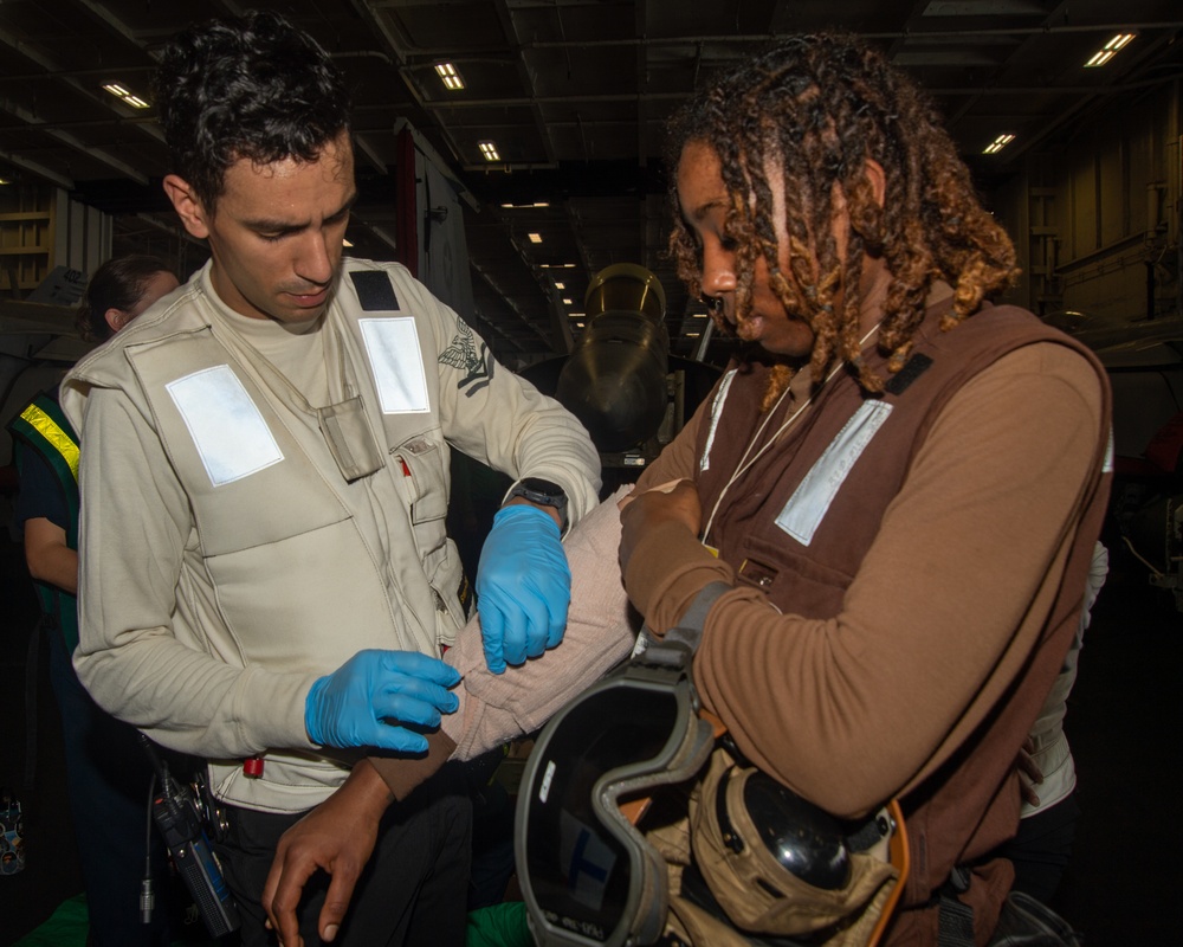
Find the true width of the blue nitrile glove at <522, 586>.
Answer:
80 mm.
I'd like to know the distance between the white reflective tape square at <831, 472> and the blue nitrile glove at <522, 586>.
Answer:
287 mm.
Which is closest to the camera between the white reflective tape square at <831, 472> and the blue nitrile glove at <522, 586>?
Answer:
The white reflective tape square.
